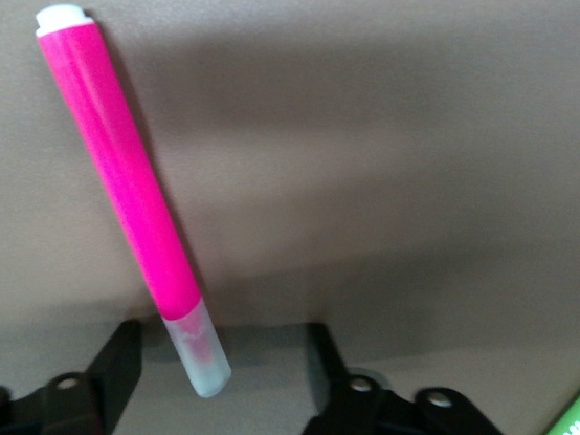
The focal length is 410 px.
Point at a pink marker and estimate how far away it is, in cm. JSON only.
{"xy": [71, 42], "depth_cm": 10.8}
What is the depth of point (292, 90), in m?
0.12
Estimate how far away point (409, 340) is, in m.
0.15
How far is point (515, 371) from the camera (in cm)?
16.1
